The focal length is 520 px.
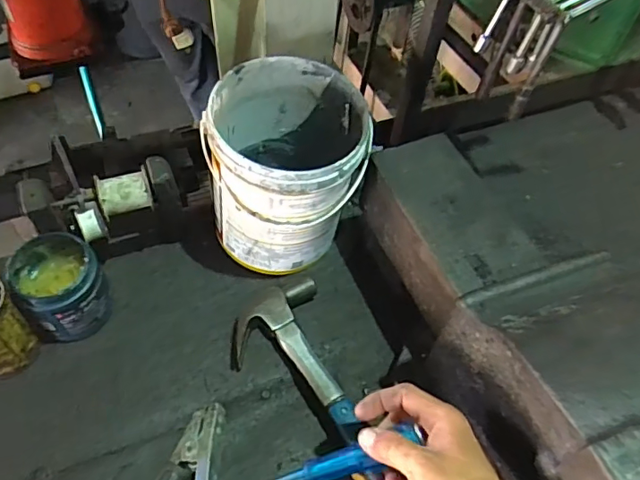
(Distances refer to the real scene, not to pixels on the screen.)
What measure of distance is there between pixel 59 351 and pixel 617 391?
1.789 ft

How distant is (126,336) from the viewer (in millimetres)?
601

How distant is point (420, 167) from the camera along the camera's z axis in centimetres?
58.2

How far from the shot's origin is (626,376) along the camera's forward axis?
1.119 ft

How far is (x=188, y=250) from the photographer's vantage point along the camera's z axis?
26.54 inches

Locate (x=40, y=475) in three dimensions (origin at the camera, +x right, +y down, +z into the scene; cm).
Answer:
(-28.5, 24.1, 51.3)

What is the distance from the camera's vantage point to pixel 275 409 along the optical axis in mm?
577

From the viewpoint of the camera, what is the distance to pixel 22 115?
2118 mm

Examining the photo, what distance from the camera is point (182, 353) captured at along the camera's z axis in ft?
1.96

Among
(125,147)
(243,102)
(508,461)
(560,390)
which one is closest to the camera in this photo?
(560,390)

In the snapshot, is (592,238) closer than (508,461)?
No

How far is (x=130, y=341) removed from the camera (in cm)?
59.9

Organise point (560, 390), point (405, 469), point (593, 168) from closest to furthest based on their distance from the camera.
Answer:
point (560, 390)
point (405, 469)
point (593, 168)

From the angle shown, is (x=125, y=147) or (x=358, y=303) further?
(x=125, y=147)

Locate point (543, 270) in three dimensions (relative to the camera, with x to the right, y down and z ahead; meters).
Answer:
(0.194, 0.026, 0.475)

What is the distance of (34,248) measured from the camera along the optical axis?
0.57m

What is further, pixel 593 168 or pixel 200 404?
pixel 593 168

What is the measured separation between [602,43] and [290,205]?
76.6 cm

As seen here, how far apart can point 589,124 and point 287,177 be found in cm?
61.9

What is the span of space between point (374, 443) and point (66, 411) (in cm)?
34.5

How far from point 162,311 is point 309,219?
0.703ft

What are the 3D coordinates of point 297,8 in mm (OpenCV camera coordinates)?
(-30, -303, 686)

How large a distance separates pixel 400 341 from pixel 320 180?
0.23 metres
